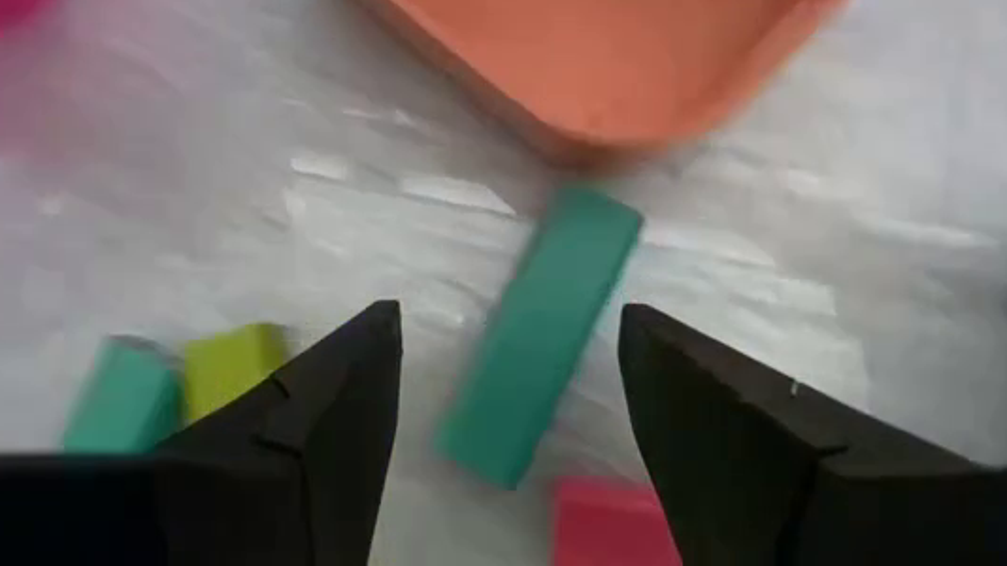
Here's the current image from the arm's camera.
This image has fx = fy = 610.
Tell me: right or left, which way does the light green block at <236, 357> have to move to be centred across the width of the photo?
right
From the camera's view, to reach the teal block at <566, 274>, which way must the light green block at <236, 357> travel horizontally?
right
Considering the gripper fingers open to 2 inches, is the teal block at <566, 274> too wide to fit between them? Return a boolean.
False
